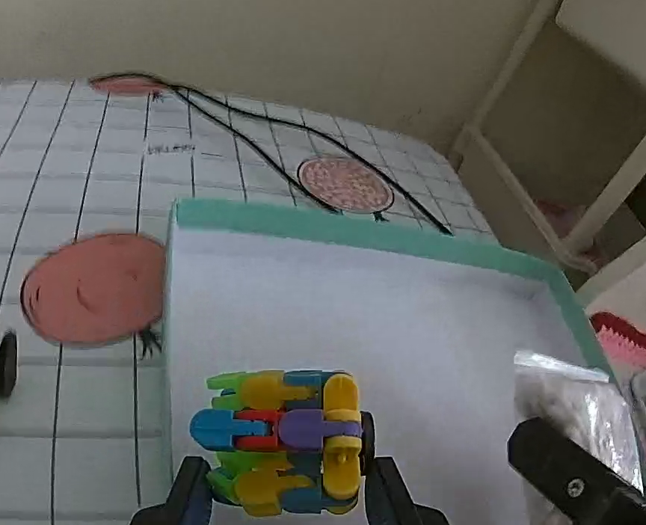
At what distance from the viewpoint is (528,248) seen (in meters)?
0.39

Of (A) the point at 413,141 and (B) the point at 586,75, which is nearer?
(A) the point at 413,141

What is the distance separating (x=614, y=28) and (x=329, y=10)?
10.17 inches

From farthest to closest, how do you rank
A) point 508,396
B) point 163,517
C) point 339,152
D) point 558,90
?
point 558,90, point 339,152, point 508,396, point 163,517

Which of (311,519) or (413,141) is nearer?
(311,519)

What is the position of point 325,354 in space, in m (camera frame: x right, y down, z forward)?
(0.001, 0.038, 0.189)

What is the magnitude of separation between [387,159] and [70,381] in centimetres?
28.3

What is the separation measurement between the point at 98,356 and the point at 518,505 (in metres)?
0.18

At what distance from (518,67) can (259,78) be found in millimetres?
269

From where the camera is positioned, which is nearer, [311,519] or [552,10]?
[311,519]

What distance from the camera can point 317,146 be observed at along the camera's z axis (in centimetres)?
33.0

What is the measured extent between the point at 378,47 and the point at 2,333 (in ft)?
1.34

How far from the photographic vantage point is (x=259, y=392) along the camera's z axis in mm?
112

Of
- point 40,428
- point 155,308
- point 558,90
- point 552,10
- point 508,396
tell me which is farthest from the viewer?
point 558,90

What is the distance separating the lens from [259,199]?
261 millimetres

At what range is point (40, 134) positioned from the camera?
23.9 centimetres

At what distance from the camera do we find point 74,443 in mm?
130

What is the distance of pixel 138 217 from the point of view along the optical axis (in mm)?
216

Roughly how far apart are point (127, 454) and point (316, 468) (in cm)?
7.5

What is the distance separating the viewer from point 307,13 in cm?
38.7

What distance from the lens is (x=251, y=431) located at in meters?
0.10

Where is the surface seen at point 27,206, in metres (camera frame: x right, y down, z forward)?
(-0.145, -0.035, 0.196)

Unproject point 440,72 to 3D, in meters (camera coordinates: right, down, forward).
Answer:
(0.125, -0.206, 0.453)
